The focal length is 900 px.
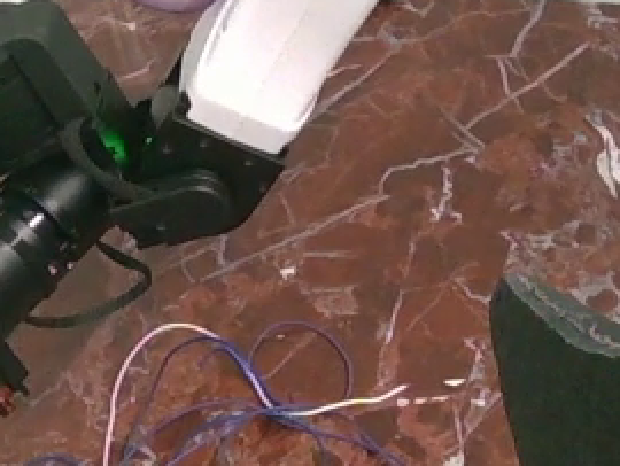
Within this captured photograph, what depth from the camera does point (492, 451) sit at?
464mm

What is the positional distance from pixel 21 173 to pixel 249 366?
17.3cm

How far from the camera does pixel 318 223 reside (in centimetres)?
59.4

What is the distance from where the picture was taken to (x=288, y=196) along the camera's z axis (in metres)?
0.618

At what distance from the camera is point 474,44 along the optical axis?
0.720 metres

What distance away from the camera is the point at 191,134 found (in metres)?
0.426

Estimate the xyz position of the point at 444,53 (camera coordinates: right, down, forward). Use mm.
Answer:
(105, -142, 714)

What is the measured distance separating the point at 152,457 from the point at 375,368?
0.131m

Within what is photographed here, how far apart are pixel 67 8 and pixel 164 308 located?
0.423m

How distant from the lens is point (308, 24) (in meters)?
0.391

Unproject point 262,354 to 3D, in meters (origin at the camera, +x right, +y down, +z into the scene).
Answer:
(-0.028, 0.070, 0.523)

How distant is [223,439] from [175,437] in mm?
27

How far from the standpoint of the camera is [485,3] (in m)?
0.760

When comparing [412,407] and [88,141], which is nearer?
[88,141]

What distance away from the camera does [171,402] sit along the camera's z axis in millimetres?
506

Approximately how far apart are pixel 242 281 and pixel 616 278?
0.221 m

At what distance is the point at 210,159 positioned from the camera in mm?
436

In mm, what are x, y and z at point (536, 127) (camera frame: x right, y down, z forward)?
(157, -75, 639)

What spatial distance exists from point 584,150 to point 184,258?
276 millimetres
